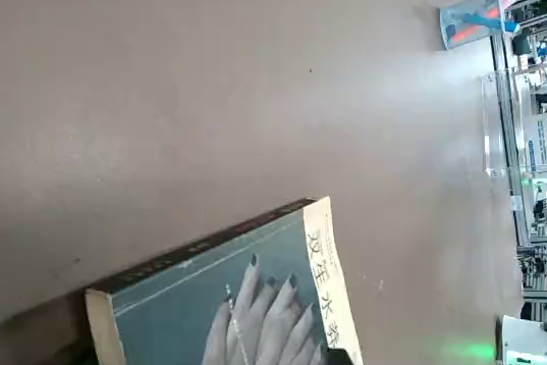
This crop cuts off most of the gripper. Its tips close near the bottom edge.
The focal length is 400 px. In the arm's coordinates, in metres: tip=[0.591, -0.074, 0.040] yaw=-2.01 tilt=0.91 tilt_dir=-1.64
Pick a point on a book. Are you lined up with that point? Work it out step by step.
Book: at (236, 333)
Spot straight below the gripper: (197, 352)
Error right in the image ≈ 0.028 m
Error up in the image ≈ 0.006 m
Image right, in the arm's axes = (cos(yaw), sin(yaw)) = (cos(-2.01), sin(-2.01)) = (-0.425, -0.905)
Image up, in the arm's axes = (-sin(yaw), cos(yaw)) = (0.905, -0.425)
Move = error right * image right + error up * image up = 0.028 * (-0.425, -0.905) + 0.006 * (0.905, -0.425) = (-0.006, -0.028) m
New position = tip + move = (0.591, -0.074) + (-0.006, -0.028) = (0.585, -0.102) m
Distance to move = sqrt((-0.006)^2 + (-0.028)^2) = 0.029 m
Lined up (within 0.02 m)? 0.029 >= 0.02, so no
